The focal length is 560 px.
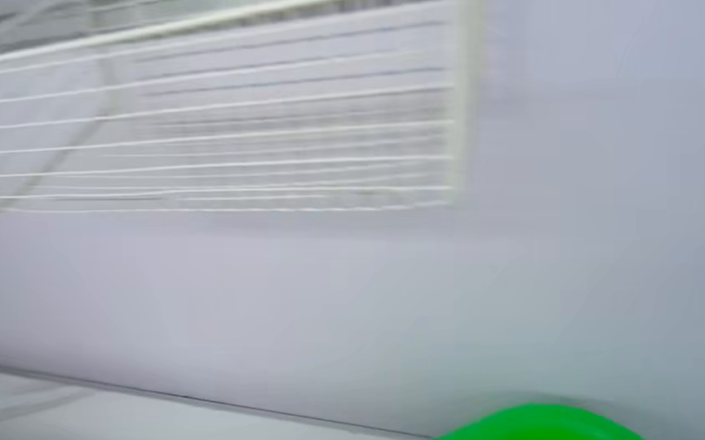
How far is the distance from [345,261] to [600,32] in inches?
8.72

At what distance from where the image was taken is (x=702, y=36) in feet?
1.187

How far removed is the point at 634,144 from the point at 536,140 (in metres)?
0.054

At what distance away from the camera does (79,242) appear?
53.1cm

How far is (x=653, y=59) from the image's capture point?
370 millimetres

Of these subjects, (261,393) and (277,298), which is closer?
(277,298)

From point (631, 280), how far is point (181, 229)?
1.154ft

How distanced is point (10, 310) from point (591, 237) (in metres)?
0.607

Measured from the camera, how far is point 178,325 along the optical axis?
0.552 metres

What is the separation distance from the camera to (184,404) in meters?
0.576

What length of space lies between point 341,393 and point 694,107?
1.114 ft

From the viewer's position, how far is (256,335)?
53.5 centimetres

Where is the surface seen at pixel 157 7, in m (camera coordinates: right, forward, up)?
(-0.133, 0.374, 0.133)

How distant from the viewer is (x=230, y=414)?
559 millimetres

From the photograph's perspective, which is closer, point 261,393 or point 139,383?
point 261,393

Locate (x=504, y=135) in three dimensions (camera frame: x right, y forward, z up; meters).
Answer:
(0.093, 0.406, 0.049)

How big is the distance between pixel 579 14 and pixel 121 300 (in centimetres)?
45.3

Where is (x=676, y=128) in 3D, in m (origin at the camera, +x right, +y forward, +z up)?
(0.182, 0.386, 0.046)

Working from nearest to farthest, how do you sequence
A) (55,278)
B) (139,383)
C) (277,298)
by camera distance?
(277,298)
(55,278)
(139,383)

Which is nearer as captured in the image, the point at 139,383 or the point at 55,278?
the point at 55,278

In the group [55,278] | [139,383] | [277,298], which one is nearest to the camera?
[277,298]

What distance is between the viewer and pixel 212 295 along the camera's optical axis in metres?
0.525

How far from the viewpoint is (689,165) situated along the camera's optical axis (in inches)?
15.54
